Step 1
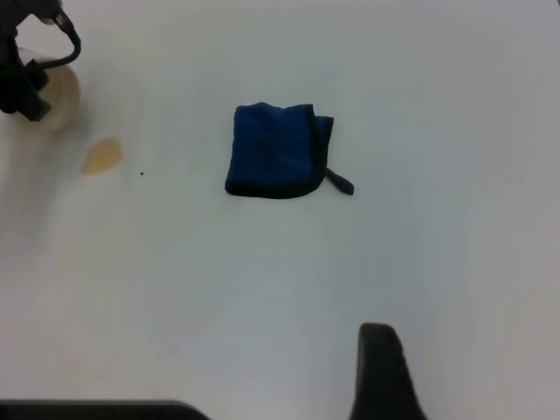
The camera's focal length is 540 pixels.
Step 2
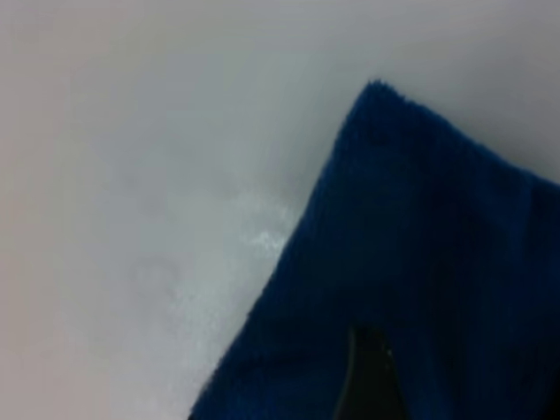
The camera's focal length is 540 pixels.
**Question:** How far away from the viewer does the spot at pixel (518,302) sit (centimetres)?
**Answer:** 15.9

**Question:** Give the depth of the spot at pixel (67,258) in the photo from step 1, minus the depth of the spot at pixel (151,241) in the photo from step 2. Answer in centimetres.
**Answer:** 36.9

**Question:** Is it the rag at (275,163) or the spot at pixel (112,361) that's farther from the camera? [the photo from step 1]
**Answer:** rag at (275,163)

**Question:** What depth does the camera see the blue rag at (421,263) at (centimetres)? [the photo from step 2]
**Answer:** 16.2

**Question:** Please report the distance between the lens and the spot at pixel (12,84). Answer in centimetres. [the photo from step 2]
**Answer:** 17.3

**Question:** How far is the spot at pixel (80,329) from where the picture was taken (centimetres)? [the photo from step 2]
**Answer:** 17.2

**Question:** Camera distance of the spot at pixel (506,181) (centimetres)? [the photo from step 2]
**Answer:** 16.2

